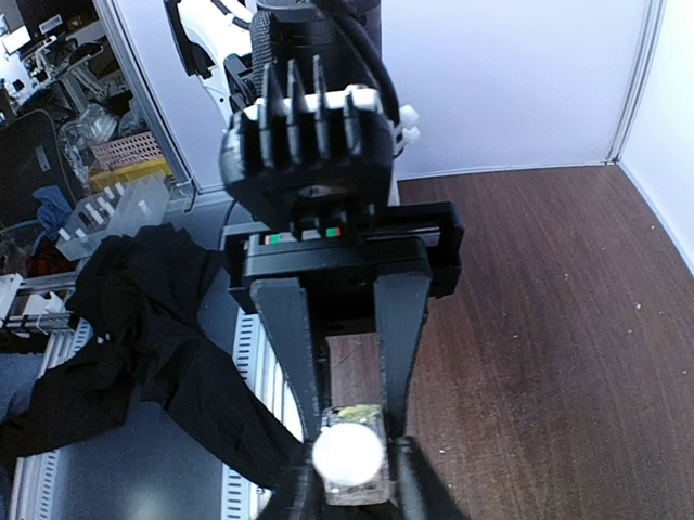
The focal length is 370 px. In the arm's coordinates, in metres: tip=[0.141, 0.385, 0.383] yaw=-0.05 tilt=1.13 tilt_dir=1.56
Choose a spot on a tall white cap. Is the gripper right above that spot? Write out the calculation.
Tall white cap: pixel (347, 456)
Spot straight below the gripper: (358, 454)
Gap right in the image ≈ -0.001 m
Gap up in the image ≈ -0.004 m
Image right, in the arm's axes = (cos(yaw), sin(yaw)) = (cos(-0.05), sin(-0.05)) = (0.999, -0.050)
Image up, in the arm's axes = (-sin(yaw), cos(yaw)) = (0.050, 0.999)
Move = gap right × image right + gap up × image up = -0.001 × (0.999, -0.050) + (-0.004) × (0.050, 0.999) = (-0.001, -0.004) m
Target = tip + move = (0.141, 0.385) + (-0.001, -0.004) = (0.140, 0.381) m
Distance to move = √((-0.001)² + (-0.004)²) = 0.004 m
Lined up (within 0.02 m)? 0.004 < 0.02, so yes
